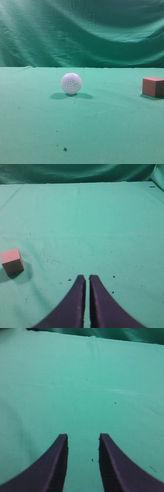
How much lateral travel brings the tool tip in line with the cube at 12,261? Left: 125 millimetres
How far must the end effector move forward until its tips are level with the cube at 12,261? 153 millimetres
